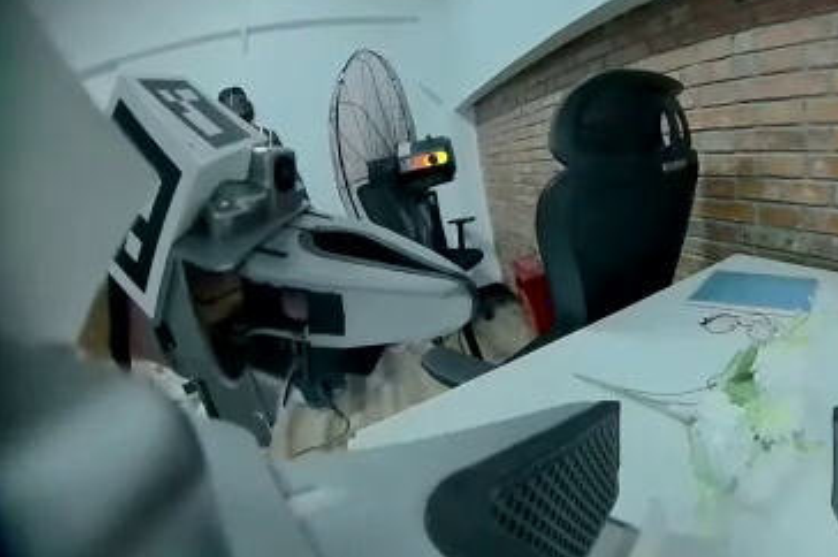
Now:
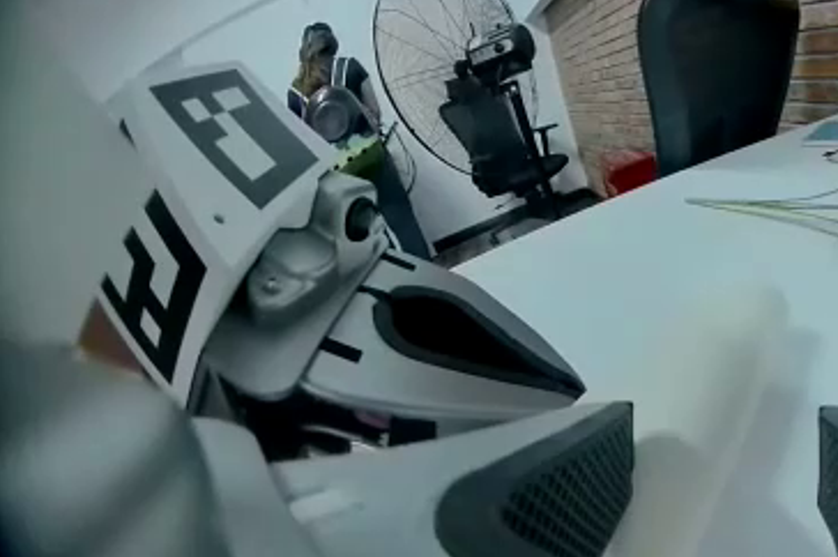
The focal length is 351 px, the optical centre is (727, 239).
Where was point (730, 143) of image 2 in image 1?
[627, 294]
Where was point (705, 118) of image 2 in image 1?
[600, 282]
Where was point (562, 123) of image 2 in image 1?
[481, 216]
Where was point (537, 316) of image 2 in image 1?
hidden
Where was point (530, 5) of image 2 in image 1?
[462, 96]
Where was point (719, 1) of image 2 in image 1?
[614, 185]
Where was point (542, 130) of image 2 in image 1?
[459, 222]
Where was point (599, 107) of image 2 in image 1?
[518, 207]
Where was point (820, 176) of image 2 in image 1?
[692, 349]
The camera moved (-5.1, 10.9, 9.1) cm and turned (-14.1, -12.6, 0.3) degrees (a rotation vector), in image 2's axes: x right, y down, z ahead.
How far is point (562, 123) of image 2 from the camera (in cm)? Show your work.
In image 1: (481, 216)
Lens distortion: too large to triangulate
Estimated depth: about 242.5 cm
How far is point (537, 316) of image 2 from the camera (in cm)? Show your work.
In image 1: hidden, so can't triangulate
Estimated depth: about 24.8 cm
